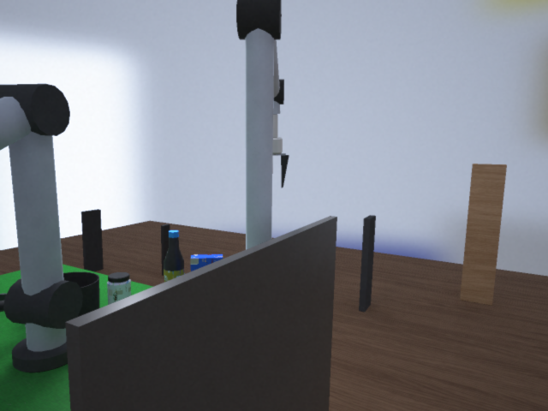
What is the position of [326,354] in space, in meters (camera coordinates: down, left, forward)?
(0.400, -0.141, 1.033)

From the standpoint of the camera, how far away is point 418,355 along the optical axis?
2.611 m

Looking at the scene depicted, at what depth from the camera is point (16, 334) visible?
98.9cm

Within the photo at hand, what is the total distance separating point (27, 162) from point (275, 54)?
0.599 meters

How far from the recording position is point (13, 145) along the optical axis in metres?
0.776

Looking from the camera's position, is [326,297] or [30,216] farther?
[326,297]

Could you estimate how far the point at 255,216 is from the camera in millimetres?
880

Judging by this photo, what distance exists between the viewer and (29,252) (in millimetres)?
809

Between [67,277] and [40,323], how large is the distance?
0.389 m

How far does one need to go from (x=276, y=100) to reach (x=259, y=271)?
2.443 ft

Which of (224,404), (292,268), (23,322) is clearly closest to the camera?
(224,404)

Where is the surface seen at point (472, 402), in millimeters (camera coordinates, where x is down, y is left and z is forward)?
(1086, -1096, 2134)

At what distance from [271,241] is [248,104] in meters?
0.310

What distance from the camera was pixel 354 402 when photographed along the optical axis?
2.114 m

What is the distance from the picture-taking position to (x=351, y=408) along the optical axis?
206.4 cm

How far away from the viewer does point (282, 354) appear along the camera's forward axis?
0.778m

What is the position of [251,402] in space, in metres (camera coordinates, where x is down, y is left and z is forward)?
(0.346, 0.040, 0.680)

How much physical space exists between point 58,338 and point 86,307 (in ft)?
0.734

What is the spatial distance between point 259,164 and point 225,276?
0.339 m

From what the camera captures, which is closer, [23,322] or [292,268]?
[292,268]

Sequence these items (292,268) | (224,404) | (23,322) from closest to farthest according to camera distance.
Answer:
1. (224,404)
2. (292,268)
3. (23,322)

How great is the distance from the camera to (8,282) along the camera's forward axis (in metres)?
1.365

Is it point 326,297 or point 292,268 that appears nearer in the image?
point 292,268
